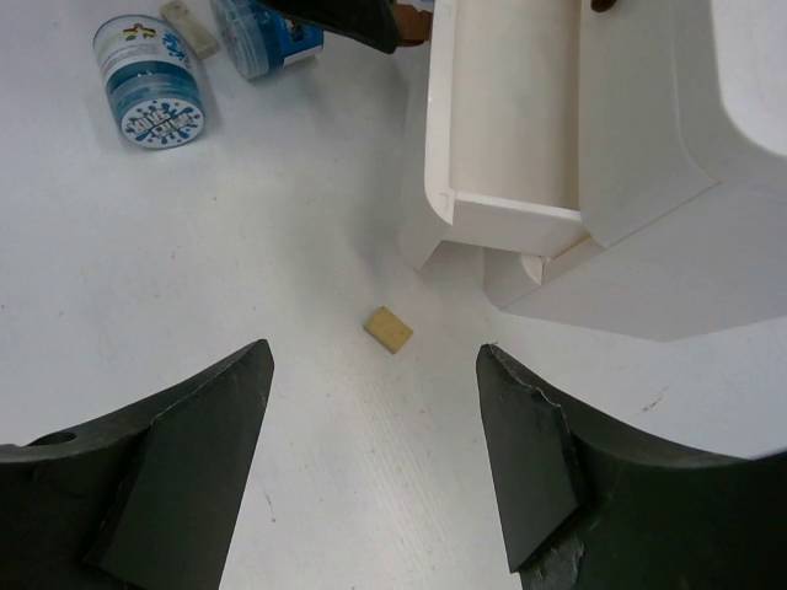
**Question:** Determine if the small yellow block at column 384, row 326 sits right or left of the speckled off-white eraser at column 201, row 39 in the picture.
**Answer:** right

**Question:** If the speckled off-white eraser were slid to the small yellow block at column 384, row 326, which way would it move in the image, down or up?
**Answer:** down

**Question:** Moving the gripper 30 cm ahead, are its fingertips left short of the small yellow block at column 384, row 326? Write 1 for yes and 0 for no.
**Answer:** 0

